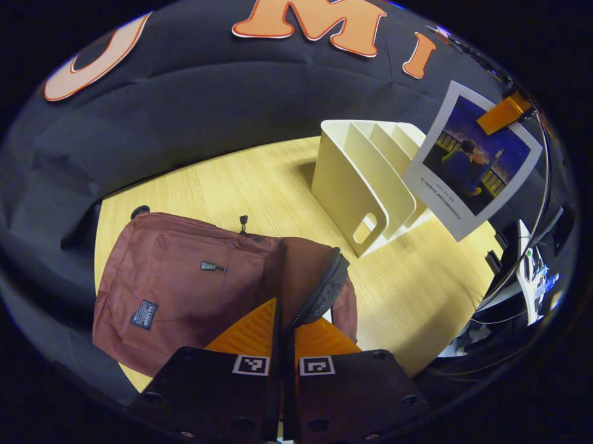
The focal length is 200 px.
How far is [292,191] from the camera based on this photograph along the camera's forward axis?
474mm

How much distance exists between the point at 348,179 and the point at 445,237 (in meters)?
0.398

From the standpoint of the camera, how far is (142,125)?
0.274 meters

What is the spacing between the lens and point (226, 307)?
0.233 meters

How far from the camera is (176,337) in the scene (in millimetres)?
179

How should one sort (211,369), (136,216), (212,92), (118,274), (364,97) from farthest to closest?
1. (364,97)
2. (212,92)
3. (136,216)
4. (118,274)
5. (211,369)

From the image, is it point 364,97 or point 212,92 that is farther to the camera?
point 364,97

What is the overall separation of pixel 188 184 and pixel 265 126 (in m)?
0.274

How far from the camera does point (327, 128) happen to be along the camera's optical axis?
35.5cm

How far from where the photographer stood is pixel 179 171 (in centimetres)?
47.5

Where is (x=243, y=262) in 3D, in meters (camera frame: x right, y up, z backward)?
(-0.077, -0.068, -0.278)

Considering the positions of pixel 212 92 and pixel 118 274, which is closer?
pixel 118 274

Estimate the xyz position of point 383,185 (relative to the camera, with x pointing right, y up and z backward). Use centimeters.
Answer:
(17.9, 8.4, -37.2)

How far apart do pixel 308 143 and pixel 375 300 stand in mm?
556

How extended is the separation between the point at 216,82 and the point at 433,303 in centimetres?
72.2

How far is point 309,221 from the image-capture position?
42.7cm

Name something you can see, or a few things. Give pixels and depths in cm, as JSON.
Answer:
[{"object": "bookshelf", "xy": [361, 185], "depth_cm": 30.8}, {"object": "brownish-red schoolbag", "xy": [175, 290], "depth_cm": 22.0}, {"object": "table", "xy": [231, 185], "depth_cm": 46.2}]

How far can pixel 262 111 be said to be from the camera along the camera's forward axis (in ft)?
1.377
